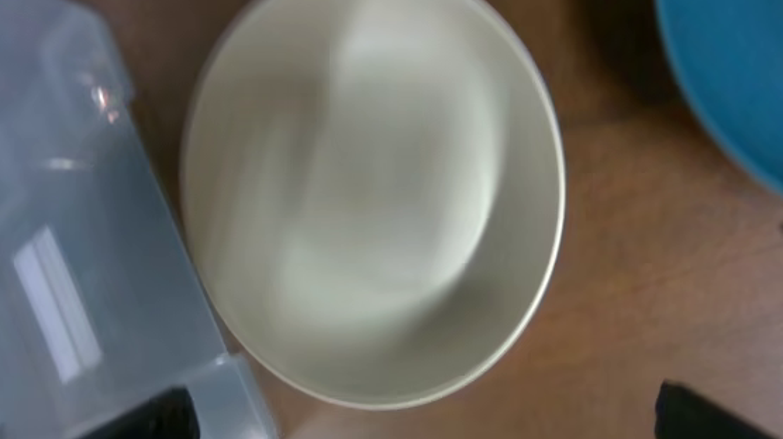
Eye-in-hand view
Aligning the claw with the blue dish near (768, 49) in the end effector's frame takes 14 cm to the right and 7 cm up.
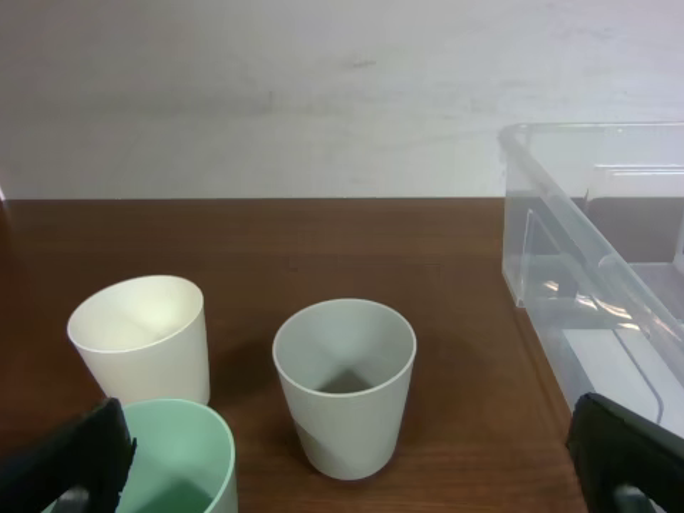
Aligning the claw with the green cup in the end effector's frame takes 9 cm to the left and 13 cm down.
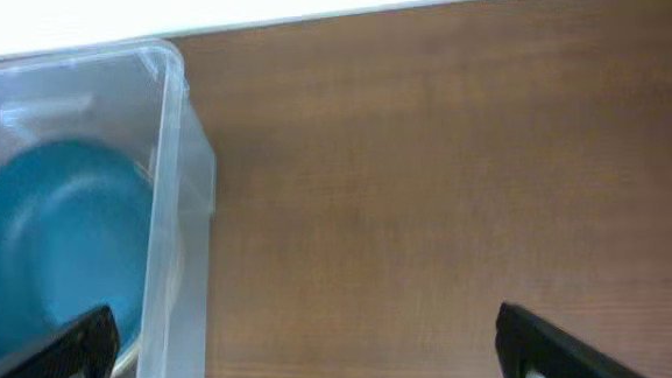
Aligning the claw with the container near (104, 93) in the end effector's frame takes 17 cm to the left and 1 cm up.
